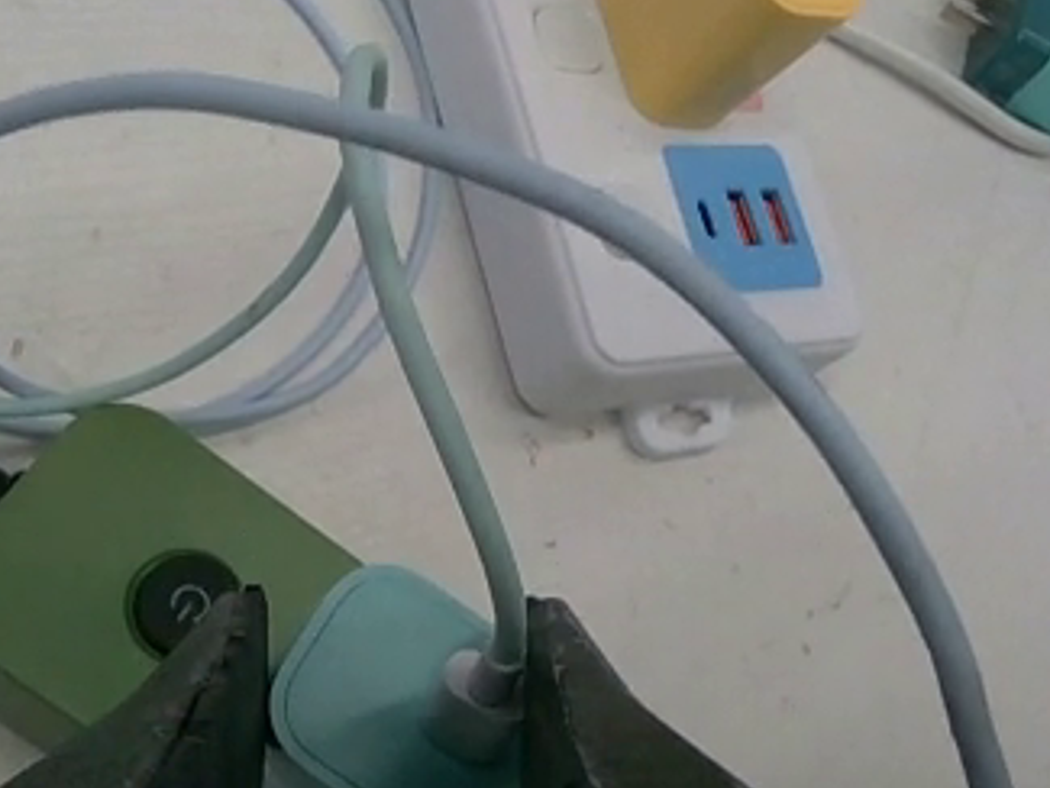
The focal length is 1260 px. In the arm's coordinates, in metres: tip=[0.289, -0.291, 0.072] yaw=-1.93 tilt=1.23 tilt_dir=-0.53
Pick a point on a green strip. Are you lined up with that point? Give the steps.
Green strip: at (105, 576)
Going straight down, the gripper lands at: (403, 625)
Error right in the picture: about -0.028 m
Error up in the picture: about 0.012 m
Picture right, in the arm's axes = (cos(yaw), sin(yaw)) = (cos(-1.93), sin(-1.93)) = (-0.352, -0.936)
Picture up, in the arm's axes = (-sin(yaw), cos(yaw)) = (0.936, -0.352)
Move = error right * picture right + error up * picture up = -0.028 * (-0.352, -0.936) + 0.012 * (0.936, -0.352) = (0.021, 0.022) m
New position = tip + move = (0.289, -0.291) + (0.021, 0.022) = (0.310, -0.269) m
Length of the move = sqrt(0.021^2 + 0.022^2) = 0.030 m
Lined up (within 0.02 m)? 0.030 >= 0.02, so no
